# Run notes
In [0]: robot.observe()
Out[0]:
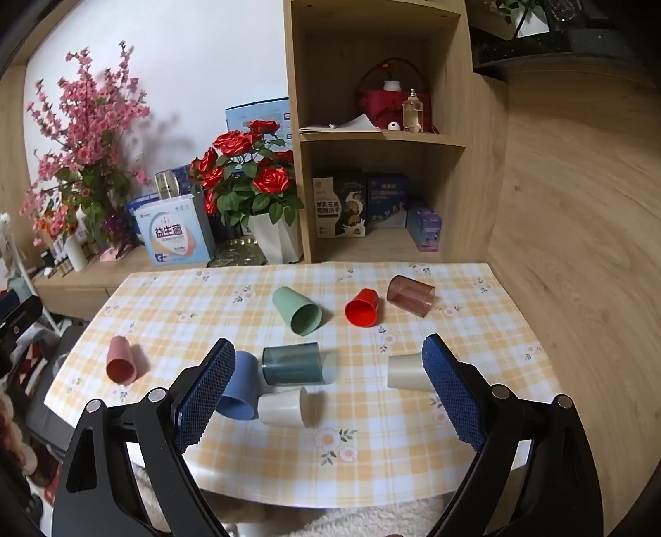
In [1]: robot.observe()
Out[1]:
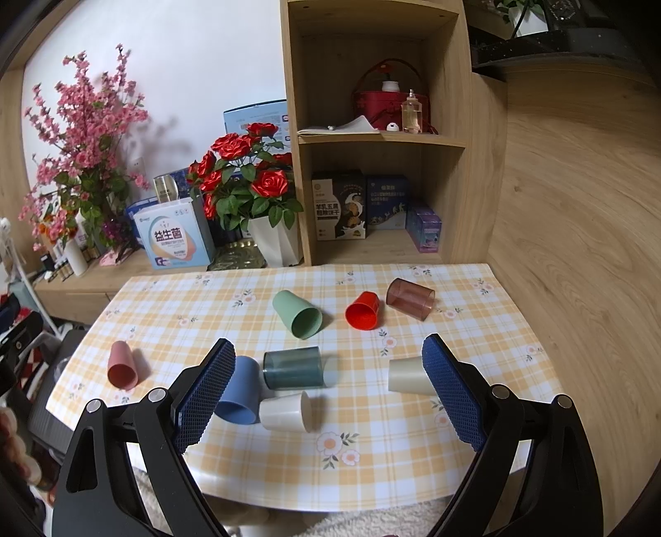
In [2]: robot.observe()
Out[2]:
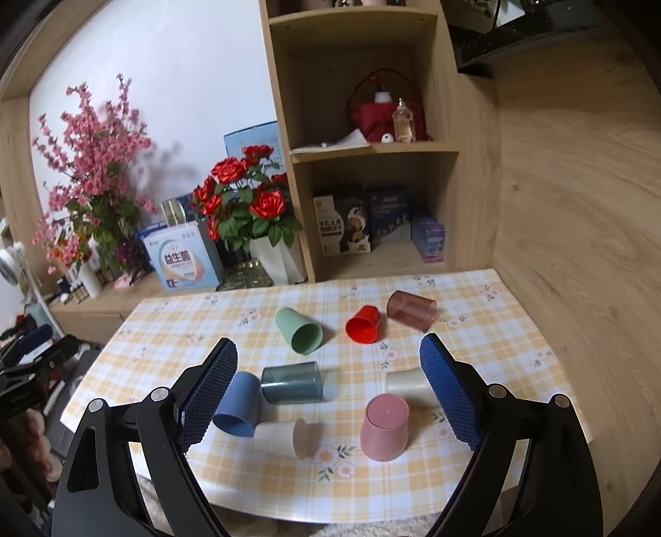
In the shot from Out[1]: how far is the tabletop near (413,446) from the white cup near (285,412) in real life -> 20.0 centimetres
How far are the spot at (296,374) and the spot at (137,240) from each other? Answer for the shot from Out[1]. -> 112.5 centimetres
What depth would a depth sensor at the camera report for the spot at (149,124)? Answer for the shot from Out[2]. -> 81.5 centimetres
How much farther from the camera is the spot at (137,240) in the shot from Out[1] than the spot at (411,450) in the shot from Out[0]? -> 70.4 centimetres
